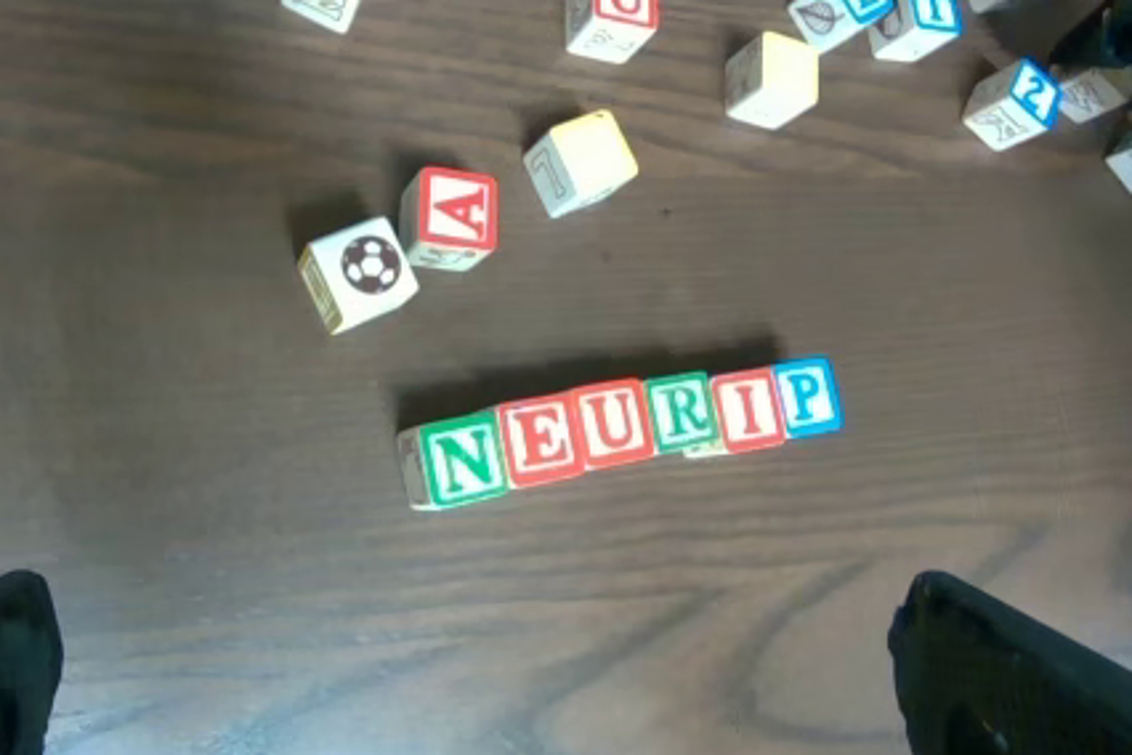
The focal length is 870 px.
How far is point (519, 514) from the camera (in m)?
0.33
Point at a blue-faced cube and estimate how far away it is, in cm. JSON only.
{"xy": [920, 27], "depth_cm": 42.4}
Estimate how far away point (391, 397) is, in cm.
32.7
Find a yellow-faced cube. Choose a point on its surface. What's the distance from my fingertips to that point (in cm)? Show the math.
Where the fingertips would meet: at (460, 623), depth ≈ 9.5 cm
Yellow-faced cube: at (771, 67), depth ≈ 38.4 cm
Forward = object depth - fingertip depth = 38.4 - 9.5 = 28.9 cm
Right of the fingertips ≈ 13.6 cm
Down from the fingertips ≈ -14.5 cm
Distance = √(forward² + right² + down²) = √(28.9² + 13.6² + (-14.5)²) = 35.1 cm
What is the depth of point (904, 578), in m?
0.39
